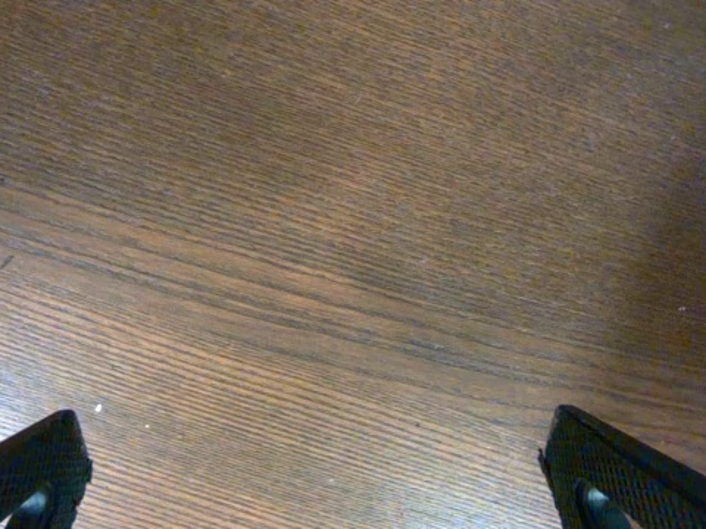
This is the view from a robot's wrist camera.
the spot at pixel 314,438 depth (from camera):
7 in
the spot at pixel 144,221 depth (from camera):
6 in
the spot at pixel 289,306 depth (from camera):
7 in
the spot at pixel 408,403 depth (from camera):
7 in
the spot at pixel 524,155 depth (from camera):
7 in
